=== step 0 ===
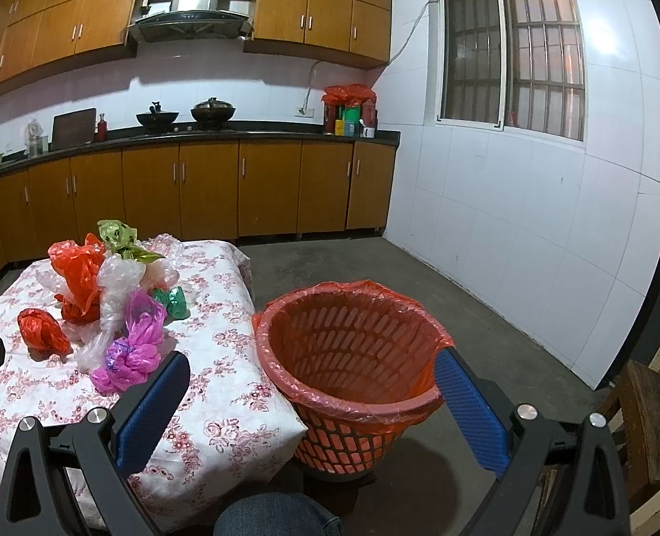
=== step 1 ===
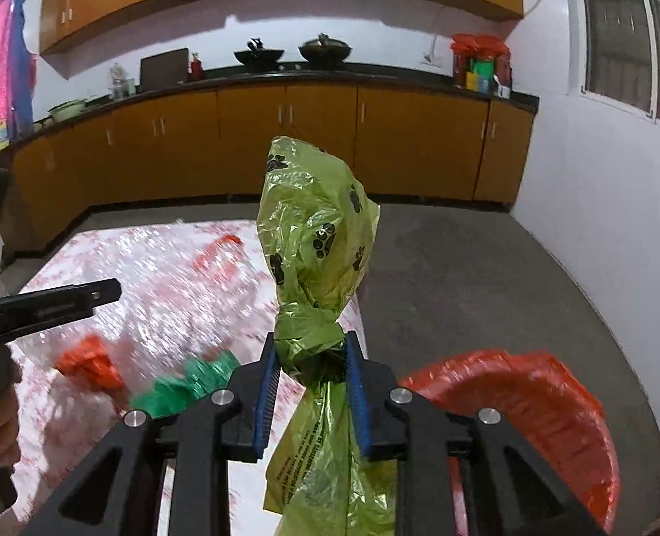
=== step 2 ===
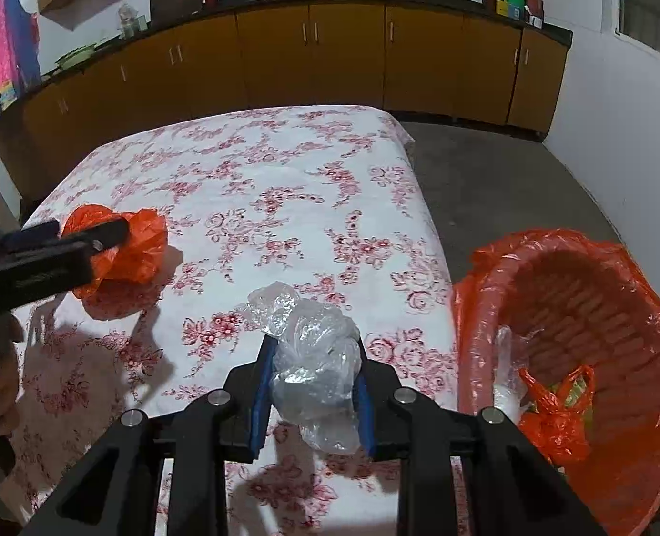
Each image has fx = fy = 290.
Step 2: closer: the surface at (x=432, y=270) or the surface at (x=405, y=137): surface at (x=432, y=270)
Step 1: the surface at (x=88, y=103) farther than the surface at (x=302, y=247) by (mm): 1424
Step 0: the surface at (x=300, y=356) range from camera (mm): 494
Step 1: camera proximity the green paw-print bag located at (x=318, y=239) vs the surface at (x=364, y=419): surface at (x=364, y=419)
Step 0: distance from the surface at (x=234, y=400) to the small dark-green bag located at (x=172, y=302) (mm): 186
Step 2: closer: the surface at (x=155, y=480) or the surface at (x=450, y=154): surface at (x=155, y=480)
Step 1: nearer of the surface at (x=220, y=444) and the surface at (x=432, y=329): surface at (x=220, y=444)
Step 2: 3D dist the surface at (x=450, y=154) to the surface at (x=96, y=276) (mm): 1477
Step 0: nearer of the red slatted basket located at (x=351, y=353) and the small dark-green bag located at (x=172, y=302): small dark-green bag
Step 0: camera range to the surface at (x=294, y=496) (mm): 246
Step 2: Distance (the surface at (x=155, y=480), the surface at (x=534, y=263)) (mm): 260
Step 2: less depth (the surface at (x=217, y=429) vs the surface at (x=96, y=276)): surface at (x=217, y=429)
